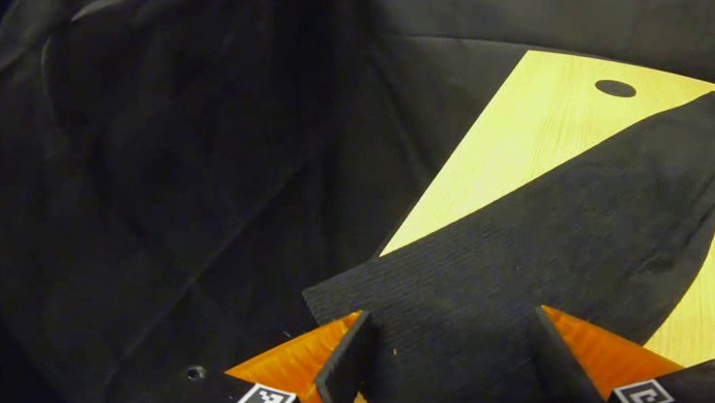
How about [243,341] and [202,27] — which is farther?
[243,341]

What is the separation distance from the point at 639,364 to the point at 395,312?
108 millimetres

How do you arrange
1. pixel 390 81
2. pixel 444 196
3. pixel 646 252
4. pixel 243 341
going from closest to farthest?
pixel 646 252 < pixel 444 196 < pixel 243 341 < pixel 390 81

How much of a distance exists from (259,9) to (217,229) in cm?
36.0

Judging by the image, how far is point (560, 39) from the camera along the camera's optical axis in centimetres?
43.2

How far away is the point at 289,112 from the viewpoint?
51.7cm

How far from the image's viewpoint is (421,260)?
16.7 centimetres

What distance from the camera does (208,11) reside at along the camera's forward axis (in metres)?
0.333

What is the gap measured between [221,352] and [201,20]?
1.714 ft

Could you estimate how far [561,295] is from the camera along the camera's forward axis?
132mm

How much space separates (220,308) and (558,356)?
0.469m

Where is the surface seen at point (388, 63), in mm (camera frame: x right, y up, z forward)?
(53, 336, 654)

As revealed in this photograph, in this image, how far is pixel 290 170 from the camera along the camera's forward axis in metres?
0.551

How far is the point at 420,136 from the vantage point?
0.767 metres

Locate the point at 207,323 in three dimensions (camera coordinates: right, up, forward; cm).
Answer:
(-23.3, -20.1, 42.1)

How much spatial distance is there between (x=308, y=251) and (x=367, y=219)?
20.7 centimetres

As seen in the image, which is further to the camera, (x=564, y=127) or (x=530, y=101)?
(x=530, y=101)

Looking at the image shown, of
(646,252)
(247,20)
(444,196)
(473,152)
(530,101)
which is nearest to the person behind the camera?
(646,252)

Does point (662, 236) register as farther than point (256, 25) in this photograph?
No

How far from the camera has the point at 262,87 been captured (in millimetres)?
459

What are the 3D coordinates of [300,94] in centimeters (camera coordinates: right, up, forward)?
(-10.5, 20.0, 53.0)

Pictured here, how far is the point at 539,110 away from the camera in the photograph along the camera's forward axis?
11.32 inches

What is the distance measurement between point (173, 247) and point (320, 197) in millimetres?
314
